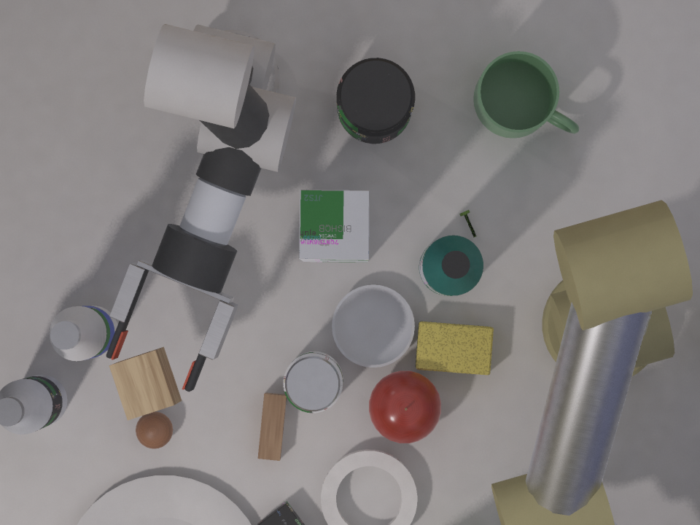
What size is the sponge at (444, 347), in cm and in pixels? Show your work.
Actual size ~ 8.5 cm
Opposite edges: (417, 345), (491, 351)
Size in pixels = sqrt((491 - 417)**2 + (351 - 345)**2) = 74 px
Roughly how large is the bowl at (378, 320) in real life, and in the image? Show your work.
Actual size ~ 9.4 cm
Opposite edges: (344, 355), (402, 297)
Size in pixels = sqrt((402 - 344)**2 + (355 - 297)**2) = 82 px
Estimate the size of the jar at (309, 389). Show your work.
Actual size ~ 6.8 cm
Opposite edges: (299, 409), (327, 354)
Size in pixels = sqrt((327 - 299)**2 + (409 - 354)**2) = 62 px
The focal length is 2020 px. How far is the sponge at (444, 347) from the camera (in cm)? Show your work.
Distance from the camera = focal length * actual size / size in pixels = 2020 * 8.5 / 74 = 232.0 cm
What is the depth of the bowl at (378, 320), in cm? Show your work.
Distance from the camera = focal length * actual size / size in pixels = 2020 * 9.4 / 82 = 231.6 cm
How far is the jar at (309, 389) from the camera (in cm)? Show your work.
Distance from the camera = focal length * actual size / size in pixels = 2020 * 6.8 / 62 = 221.5 cm
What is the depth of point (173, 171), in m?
2.349
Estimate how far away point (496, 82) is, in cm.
234.6
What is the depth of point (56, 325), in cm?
211.5
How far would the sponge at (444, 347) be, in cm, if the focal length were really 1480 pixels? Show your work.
Distance from the camera = focal length * actual size / size in pixels = 1480 * 8.5 / 74 = 170.0 cm
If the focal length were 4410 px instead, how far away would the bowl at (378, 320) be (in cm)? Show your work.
Distance from the camera = focal length * actual size / size in pixels = 4410 * 9.4 / 82 = 505.5 cm
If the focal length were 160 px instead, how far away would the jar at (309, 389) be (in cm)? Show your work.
Distance from the camera = focal length * actual size / size in pixels = 160 * 6.8 / 62 = 17.5 cm
